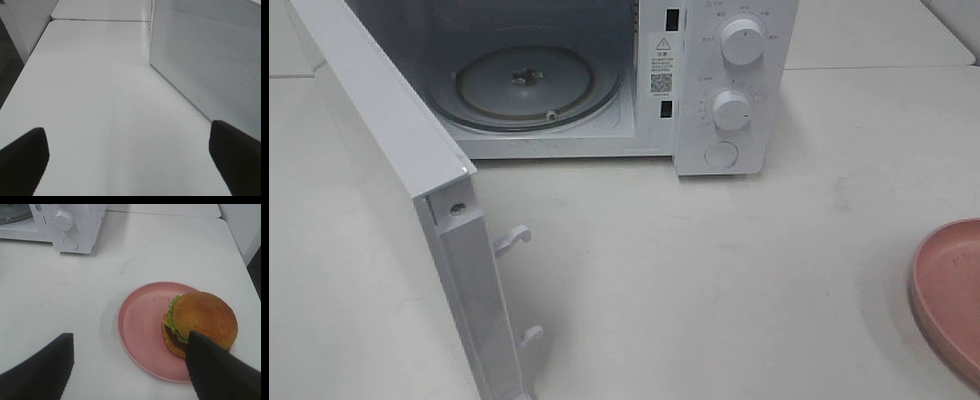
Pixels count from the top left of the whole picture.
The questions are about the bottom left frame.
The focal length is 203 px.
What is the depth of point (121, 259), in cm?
53.3
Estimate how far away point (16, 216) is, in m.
0.542
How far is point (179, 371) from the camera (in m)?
0.348
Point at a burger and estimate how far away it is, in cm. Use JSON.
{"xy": [199, 322], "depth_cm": 30.5}
